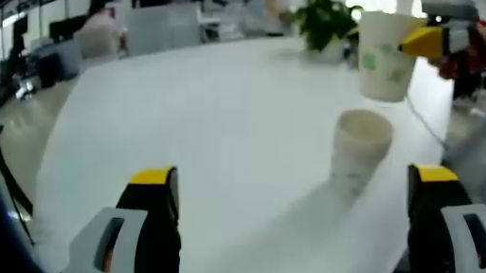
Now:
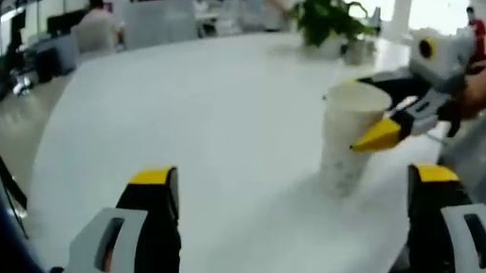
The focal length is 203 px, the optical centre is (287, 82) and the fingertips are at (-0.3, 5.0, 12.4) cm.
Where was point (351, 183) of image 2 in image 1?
[359, 190]
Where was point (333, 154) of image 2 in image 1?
[344, 164]
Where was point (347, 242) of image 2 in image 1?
[352, 247]
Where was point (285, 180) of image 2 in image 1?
[293, 188]
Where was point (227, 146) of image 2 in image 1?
[232, 152]
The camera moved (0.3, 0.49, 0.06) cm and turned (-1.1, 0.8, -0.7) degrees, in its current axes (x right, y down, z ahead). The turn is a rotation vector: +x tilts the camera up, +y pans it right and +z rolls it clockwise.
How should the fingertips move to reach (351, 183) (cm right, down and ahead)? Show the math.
In image 1: (359, 190)
Lens distortion: too large to triangulate
Depth ≈ 21.9 cm
Right of the camera ≈ 8.0 cm
Down from the camera ≈ 12.5 cm
From the fingertips = (right, down, depth) - fingertips = (8.0, 12.5, 21.9) - (-0.3, 5.0, 12.4) = (8.3, 7.5, 9.5) cm
Would the fingertips close on that exact spot? no
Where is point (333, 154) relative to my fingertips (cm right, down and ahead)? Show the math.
In image 1: (344, 164)
Lens distortion: small
Without the rotation = (344, 164) rotated by (1.1, -0.8, 0.7) degrees = (340, 160)
Parallax in x = 340 - 333 = 7 px, too small to triangulate
Depth ≈ 20.8 cm
Right of the camera ≈ 5.1 cm
Down from the camera ≈ 8.0 cm
From the fingertips = (right, down, depth) - fingertips = (5.1, 8.0, 20.8) - (-0.3, 5.0, 12.4) = (5.4, 3.0, 8.4) cm
Would the fingertips close on that exact spot? no
